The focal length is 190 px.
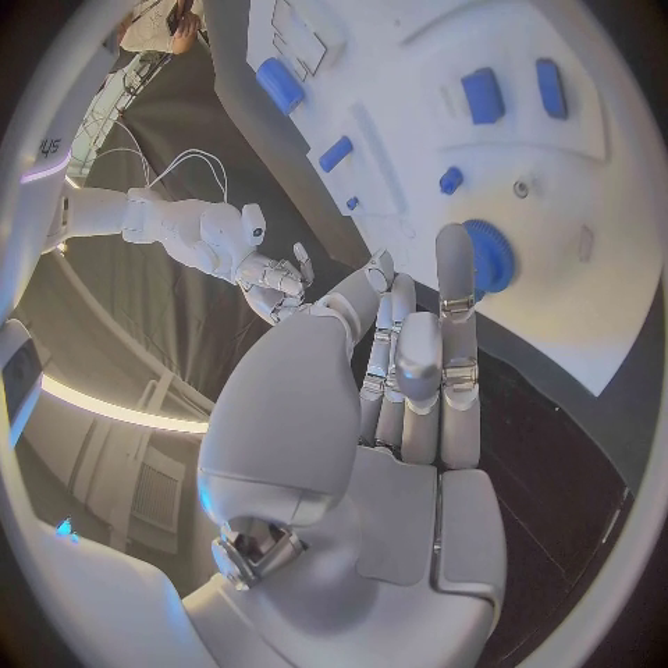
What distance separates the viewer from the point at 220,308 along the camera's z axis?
1046 millimetres

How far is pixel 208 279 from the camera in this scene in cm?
94.7

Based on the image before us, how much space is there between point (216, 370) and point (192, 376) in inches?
7.50

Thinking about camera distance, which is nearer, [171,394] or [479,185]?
[479,185]

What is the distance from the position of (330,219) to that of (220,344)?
3.553ft

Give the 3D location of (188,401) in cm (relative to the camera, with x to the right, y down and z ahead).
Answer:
(-210.8, 74.5, 213.8)

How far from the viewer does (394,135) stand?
0.407 feet

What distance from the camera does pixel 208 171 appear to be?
76.7cm

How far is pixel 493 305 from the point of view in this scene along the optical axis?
0.542 feet

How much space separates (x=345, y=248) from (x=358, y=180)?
0.275 meters

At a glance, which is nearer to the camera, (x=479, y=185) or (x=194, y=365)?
(x=479, y=185)

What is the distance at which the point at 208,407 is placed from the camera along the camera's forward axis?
211.6cm

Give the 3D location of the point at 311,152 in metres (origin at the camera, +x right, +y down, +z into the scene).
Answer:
(-0.042, -0.232, 0.245)

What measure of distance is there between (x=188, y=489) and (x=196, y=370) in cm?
130.7

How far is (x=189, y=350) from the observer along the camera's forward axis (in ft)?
3.440

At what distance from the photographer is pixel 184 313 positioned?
959 millimetres

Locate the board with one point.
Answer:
(418,84)
